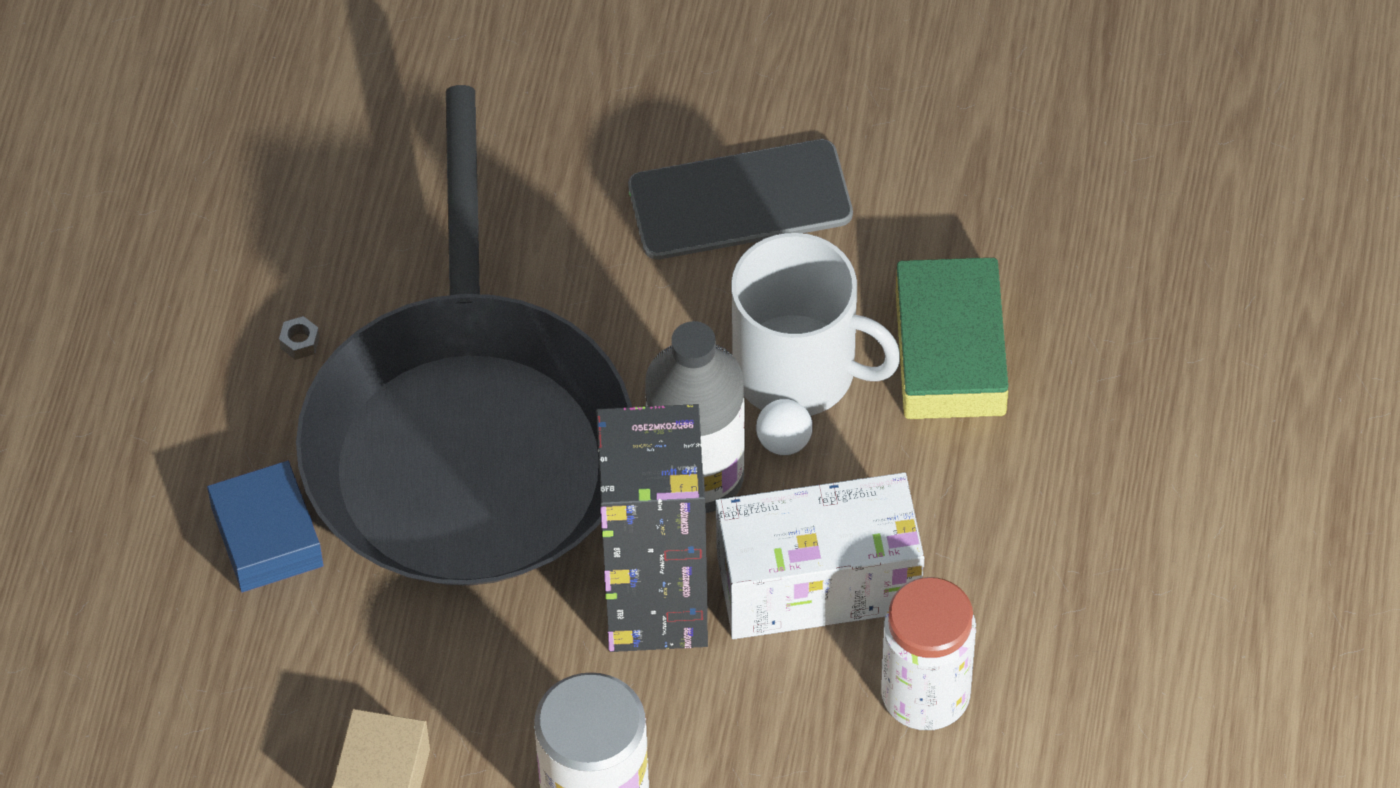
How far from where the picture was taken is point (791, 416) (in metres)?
3.26

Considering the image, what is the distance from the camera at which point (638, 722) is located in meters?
3.06

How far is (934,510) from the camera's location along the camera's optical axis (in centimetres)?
326.8

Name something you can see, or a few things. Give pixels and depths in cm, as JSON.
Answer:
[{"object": "can", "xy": [591, 734], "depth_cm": 305.3}]

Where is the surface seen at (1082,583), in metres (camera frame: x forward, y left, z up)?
(3.235, -0.269, -0.133)

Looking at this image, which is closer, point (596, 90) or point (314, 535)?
point (314, 535)

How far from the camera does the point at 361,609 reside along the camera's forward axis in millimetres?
3231

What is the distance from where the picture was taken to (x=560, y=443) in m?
3.30

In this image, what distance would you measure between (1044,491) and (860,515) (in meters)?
0.17

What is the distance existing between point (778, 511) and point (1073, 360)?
0.28m

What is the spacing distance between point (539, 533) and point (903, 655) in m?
0.31

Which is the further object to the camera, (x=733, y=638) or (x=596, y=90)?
(x=596, y=90)

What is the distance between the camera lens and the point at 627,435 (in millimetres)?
3062

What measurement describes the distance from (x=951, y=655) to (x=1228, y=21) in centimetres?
65.0

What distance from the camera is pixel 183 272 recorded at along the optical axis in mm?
3381

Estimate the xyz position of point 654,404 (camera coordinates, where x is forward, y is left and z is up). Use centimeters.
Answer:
(317.0, 3.1, -0.7)

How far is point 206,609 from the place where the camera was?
10.604 feet
